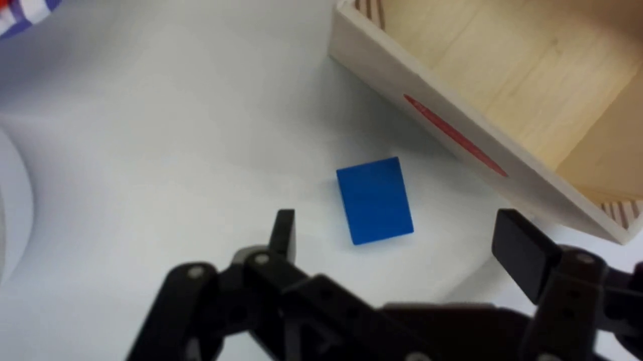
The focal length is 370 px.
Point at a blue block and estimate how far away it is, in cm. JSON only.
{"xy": [375, 200], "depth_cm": 17.2}
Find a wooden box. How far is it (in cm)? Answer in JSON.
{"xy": [512, 65], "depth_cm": 18.0}
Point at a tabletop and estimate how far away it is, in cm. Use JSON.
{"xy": [176, 151], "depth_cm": 18.3}
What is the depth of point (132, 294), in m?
0.191
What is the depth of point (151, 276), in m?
0.190
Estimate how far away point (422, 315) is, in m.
0.093
